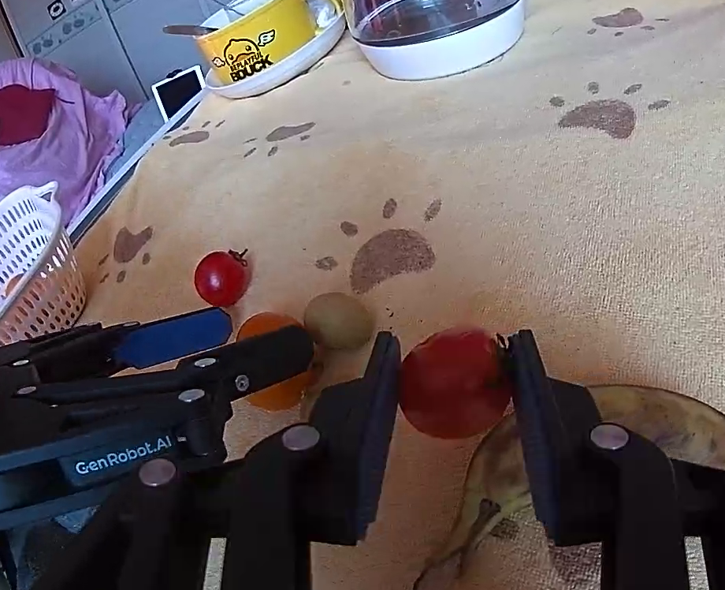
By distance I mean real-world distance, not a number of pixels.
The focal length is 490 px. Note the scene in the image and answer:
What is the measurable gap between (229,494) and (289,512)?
1.6cm

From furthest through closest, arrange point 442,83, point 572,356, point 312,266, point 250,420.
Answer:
point 442,83, point 312,266, point 250,420, point 572,356

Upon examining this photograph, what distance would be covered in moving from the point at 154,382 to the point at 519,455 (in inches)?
4.32

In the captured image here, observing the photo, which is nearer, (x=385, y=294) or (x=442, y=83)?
(x=385, y=294)

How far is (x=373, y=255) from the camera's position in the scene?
0.246 m

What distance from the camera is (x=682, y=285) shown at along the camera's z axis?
0.533 ft

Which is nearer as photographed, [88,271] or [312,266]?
[312,266]

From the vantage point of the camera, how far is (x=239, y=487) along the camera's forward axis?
0.075m

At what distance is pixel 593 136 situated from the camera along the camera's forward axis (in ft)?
0.759

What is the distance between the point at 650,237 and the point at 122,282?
13.26 inches

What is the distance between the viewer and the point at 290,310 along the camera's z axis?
0.243 m

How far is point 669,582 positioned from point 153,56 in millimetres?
3938

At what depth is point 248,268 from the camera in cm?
27.9

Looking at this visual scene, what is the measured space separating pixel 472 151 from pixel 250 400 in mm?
181

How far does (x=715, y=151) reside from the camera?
0.624 ft

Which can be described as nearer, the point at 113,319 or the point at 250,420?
the point at 250,420

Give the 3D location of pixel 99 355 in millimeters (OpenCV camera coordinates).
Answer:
(-113, 29, 185)

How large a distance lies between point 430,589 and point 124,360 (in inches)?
5.92

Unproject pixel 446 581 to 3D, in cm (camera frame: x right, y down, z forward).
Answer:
(2.1, 9.0, 13.1)

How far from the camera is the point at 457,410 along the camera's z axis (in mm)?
113

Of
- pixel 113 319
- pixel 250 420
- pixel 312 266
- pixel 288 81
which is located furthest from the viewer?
pixel 288 81

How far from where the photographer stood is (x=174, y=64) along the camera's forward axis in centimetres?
321.7

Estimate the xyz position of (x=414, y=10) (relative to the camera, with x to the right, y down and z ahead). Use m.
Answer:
(0.032, -0.209, 0.314)
